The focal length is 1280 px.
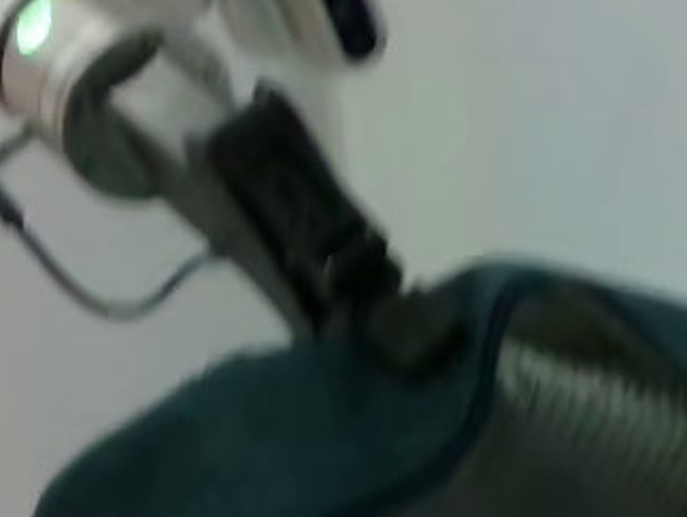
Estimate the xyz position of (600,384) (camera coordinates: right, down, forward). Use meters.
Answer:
(0.061, 0.030, 0.302)

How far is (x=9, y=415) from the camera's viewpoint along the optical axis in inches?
55.03

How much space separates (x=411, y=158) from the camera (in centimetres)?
99.4

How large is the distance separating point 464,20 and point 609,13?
0.18 metres

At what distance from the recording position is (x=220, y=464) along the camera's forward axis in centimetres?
26.3

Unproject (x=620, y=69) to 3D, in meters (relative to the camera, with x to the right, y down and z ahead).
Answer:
(0.156, -0.107, 0.724)

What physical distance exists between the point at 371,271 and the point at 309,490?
0.07m

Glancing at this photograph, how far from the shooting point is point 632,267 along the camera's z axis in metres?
0.73

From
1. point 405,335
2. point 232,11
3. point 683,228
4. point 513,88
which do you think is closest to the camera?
point 405,335

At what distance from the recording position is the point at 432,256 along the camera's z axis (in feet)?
3.22

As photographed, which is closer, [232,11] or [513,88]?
[232,11]

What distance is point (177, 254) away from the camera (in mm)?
1345

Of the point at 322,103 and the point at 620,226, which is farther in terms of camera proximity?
the point at 322,103

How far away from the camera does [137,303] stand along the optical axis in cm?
134.3

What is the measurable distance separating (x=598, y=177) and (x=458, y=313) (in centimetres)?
49.2

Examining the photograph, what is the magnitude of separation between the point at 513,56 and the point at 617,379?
557mm

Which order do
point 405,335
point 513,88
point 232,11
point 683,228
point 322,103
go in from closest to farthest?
point 405,335, point 232,11, point 683,228, point 513,88, point 322,103

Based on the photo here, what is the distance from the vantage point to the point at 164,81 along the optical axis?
1.285 ft

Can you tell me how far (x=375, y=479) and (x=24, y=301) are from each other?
1174 millimetres

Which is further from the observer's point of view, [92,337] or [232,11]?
[92,337]

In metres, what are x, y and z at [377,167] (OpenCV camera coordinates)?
(0.028, -0.075, 1.058)

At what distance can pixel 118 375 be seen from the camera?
53.99 inches

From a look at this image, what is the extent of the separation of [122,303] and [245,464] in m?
1.12
